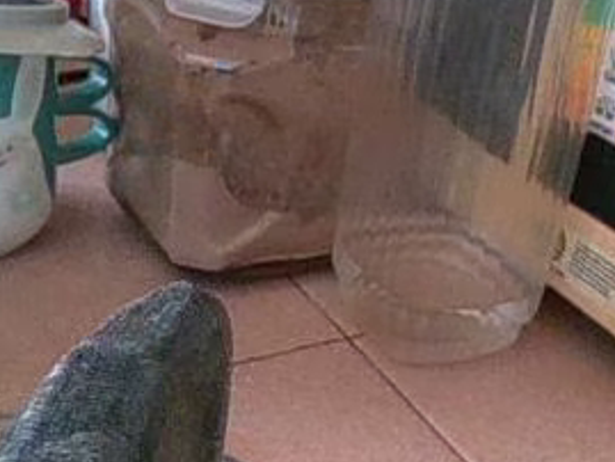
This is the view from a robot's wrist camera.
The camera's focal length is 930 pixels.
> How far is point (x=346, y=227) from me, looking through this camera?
I'd estimate 39.9 centimetres.
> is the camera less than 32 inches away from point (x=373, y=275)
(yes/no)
yes
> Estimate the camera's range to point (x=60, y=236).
Depth: 42.9 centimetres.
